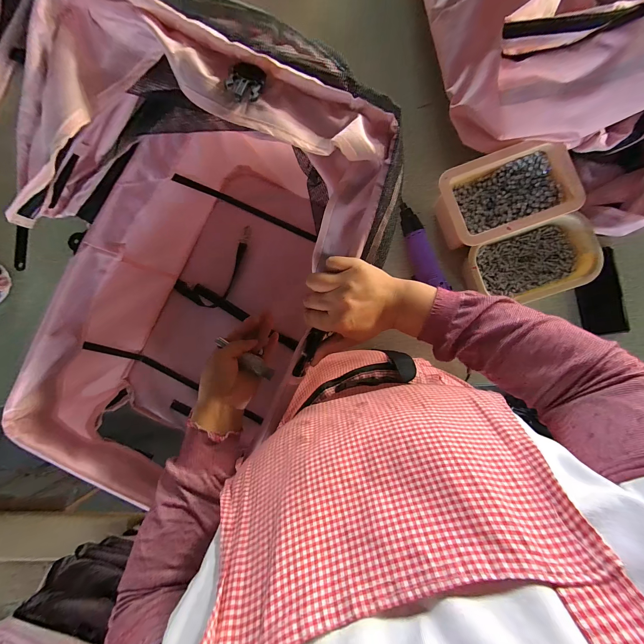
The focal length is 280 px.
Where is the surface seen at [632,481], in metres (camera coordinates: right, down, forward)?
(0.204, 0.105, 0.181)

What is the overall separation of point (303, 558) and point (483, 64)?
748mm

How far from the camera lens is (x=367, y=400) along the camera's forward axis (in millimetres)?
269

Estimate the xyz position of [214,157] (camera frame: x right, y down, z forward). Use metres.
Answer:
(-0.199, -0.306, 0.512)

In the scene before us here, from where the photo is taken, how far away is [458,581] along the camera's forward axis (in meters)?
0.139

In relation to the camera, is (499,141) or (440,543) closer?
(440,543)

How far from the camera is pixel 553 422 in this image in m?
0.259

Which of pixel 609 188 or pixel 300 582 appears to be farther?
pixel 609 188

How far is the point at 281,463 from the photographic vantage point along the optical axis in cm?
23.1

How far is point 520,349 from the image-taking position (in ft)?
0.854

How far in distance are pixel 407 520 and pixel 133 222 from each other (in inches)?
19.39

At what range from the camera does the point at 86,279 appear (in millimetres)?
380

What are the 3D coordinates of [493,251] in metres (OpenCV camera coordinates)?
(0.316, -0.130, 0.506)

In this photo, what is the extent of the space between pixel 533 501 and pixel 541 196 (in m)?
0.512

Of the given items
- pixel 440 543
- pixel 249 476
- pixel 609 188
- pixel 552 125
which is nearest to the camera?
pixel 440 543

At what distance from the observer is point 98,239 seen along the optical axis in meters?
0.368

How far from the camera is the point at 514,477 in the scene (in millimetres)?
174

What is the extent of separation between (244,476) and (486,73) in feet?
2.366

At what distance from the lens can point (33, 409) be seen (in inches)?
15.04

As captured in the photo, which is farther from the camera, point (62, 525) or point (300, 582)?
point (62, 525)

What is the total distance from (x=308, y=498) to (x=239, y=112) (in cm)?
33.9

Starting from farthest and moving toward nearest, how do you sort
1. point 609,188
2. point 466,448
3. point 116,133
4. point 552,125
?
point 609,188 > point 552,125 > point 116,133 > point 466,448

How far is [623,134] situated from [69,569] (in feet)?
4.104
